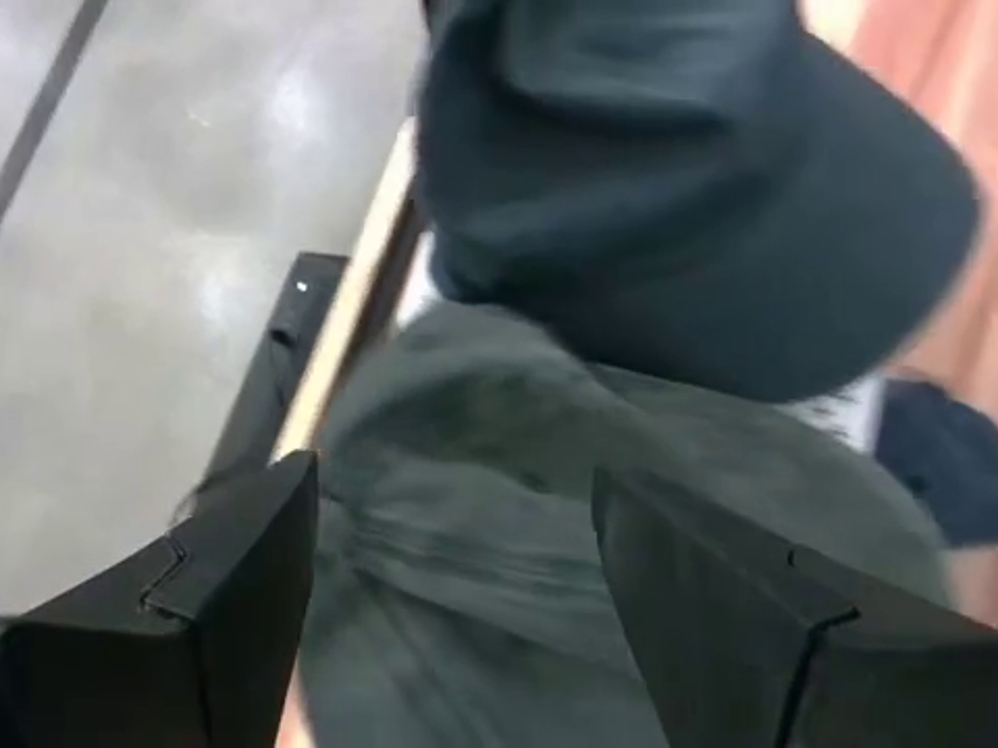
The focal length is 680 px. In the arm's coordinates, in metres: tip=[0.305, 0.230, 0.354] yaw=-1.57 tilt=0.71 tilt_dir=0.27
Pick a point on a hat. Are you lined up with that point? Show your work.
Hat: at (695, 196)
Spot straight below the gripper: (512, 546)
Offset right in the image ≈ 0.066 m
Offset up in the image ≈ 0.111 m
Image right, in the arm's axes = (cos(yaw), sin(yaw)) = (cos(-1.57), sin(-1.57)) = (0.001, -1.000)
Image up, in the arm's axes = (-sin(yaw), cos(yaw)) = (1.000, 0.001)
Move = offset right × image right + offset up × image up = 0.066 × (0.001, -1.000) + 0.111 × (1.000, 0.001) = (0.111, -0.066) m
Goal = tip + move = (0.305, 0.230) + (0.111, -0.066) = (0.416, 0.164) m
Distance to move = √(0.111² + (-0.066)²) = 0.129 m
Lined up (within 0.02 m)? 0.129 ≥ 0.02, so no
